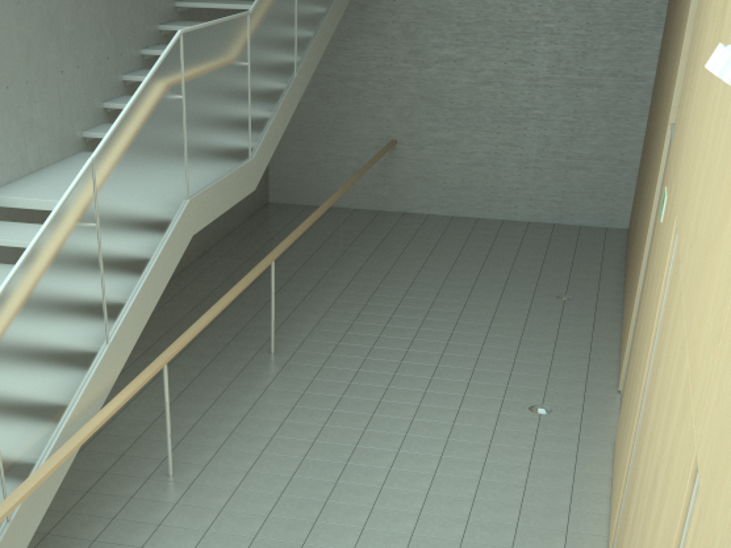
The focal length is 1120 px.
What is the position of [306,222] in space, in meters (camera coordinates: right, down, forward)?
(-0.55, -0.44, 11.35)

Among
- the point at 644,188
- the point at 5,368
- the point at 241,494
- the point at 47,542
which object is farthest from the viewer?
the point at 644,188

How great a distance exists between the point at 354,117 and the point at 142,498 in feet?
29.5

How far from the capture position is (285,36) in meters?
10.6

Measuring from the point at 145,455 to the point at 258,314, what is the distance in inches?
137

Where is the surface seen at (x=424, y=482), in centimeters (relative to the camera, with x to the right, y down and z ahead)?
(43, 140, 792)

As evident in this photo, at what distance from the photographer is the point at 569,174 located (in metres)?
15.4

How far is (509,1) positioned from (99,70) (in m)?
6.09

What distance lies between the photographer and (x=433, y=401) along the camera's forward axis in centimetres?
944

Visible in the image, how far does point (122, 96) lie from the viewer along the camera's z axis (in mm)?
11080

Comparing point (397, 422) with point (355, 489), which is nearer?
point (355, 489)

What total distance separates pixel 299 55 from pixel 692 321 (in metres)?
7.25

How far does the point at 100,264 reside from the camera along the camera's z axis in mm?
6876

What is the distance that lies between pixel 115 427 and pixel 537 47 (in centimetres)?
836

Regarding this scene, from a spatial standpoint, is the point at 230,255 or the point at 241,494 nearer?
the point at 241,494

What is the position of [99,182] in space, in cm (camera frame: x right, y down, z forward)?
(-151, -49, 684)

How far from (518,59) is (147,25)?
205 inches

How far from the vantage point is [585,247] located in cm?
1443

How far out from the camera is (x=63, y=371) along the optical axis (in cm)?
639

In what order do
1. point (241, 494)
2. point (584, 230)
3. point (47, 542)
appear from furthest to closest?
point (584, 230), point (241, 494), point (47, 542)

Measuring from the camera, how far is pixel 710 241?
4.25 meters

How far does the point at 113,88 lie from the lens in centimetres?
1094

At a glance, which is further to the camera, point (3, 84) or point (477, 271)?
point (477, 271)
